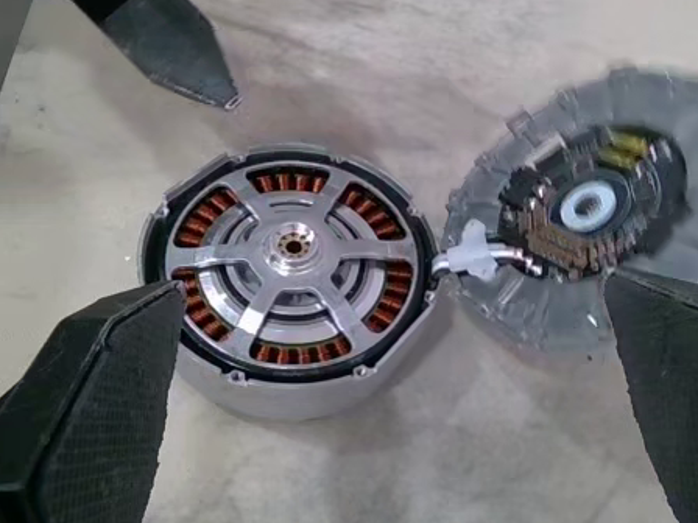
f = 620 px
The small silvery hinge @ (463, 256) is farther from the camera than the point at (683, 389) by 11 cm.
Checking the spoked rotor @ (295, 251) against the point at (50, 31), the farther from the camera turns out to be the point at (50, 31).
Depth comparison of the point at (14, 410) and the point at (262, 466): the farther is the point at (262, 466).
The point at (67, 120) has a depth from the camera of 25 cm.
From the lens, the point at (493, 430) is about 19 cm away.
